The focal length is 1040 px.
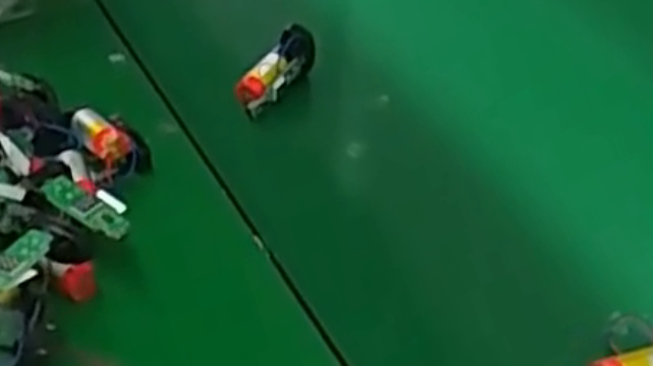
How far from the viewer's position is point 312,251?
0.884 m

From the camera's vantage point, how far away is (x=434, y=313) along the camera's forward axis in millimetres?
884

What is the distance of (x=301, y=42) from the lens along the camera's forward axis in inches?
21.75

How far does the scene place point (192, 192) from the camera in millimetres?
685

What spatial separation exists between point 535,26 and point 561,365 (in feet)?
0.892

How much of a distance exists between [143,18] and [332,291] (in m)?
0.283

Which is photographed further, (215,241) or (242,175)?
(242,175)

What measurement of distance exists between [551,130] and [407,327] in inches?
7.97

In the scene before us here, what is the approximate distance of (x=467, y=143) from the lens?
86.9 centimetres

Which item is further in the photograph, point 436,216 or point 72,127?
point 436,216

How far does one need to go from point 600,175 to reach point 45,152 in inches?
19.79

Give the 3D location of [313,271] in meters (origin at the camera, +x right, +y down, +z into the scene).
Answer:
(-0.011, 0.075, 0.886)

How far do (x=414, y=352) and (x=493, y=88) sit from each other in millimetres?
230

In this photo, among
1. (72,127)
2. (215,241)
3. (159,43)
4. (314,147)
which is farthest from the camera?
(314,147)

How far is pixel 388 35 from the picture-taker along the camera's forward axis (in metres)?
0.855

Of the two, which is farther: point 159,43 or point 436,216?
point 436,216

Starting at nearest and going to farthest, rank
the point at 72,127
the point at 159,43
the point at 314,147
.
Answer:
the point at 72,127 < the point at 159,43 < the point at 314,147

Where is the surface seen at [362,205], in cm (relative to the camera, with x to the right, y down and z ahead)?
(3.0, 1.9, 88.9)

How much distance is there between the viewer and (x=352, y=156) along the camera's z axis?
0.882 m

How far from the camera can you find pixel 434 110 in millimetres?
867

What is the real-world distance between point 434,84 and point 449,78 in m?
0.012

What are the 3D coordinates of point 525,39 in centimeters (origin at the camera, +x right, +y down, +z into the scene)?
(15.5, -11.2, 83.0)

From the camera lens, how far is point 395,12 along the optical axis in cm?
84.8
